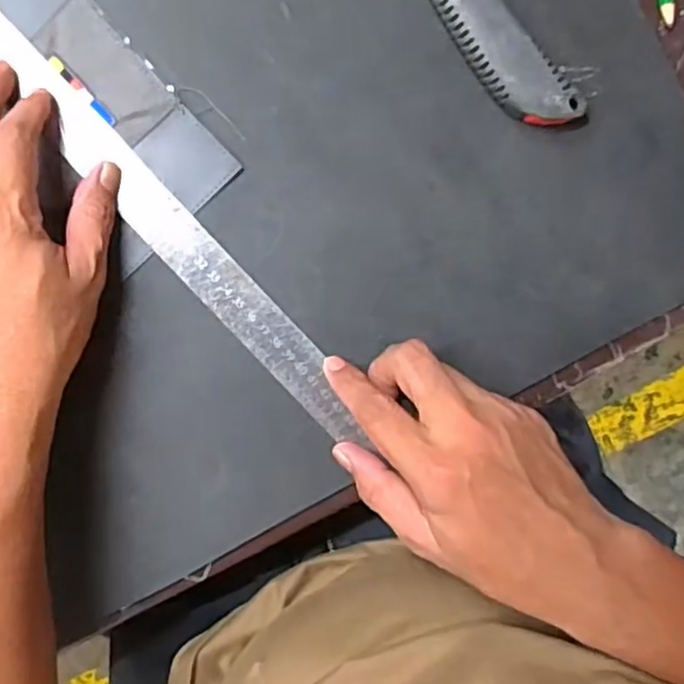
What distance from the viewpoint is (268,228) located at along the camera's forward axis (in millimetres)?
370

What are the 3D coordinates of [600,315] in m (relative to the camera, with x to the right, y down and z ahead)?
(0.144, -0.016, 0.392)

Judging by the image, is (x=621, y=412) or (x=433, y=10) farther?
(x=621, y=412)

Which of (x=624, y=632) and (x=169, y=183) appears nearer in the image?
(x=624, y=632)

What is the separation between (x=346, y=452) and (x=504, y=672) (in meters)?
0.126

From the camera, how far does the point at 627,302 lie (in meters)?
0.391

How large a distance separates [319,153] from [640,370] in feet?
3.319

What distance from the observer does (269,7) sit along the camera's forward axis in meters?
0.364

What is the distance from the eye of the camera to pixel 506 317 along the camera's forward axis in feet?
1.271

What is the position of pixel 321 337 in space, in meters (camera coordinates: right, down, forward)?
(-0.012, -0.004, 0.378)

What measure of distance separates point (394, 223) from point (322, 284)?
0.171ft

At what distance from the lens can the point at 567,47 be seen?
379 millimetres

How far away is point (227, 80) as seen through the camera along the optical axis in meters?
0.363

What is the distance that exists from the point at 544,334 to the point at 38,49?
1.045ft

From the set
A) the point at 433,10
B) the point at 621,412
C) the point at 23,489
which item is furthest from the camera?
the point at 621,412

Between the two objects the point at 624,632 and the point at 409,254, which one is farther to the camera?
the point at 409,254

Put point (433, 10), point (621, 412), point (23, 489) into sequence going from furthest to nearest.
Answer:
1. point (621, 412)
2. point (433, 10)
3. point (23, 489)

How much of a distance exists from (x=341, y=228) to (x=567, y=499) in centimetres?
17.7

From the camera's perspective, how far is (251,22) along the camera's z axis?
1.191ft

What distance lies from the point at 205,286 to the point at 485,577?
0.203 metres

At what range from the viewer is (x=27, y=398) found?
1.016 ft

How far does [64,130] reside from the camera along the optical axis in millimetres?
359

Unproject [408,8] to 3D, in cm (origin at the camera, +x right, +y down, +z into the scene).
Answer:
(3.5, -18.1, 36.2)
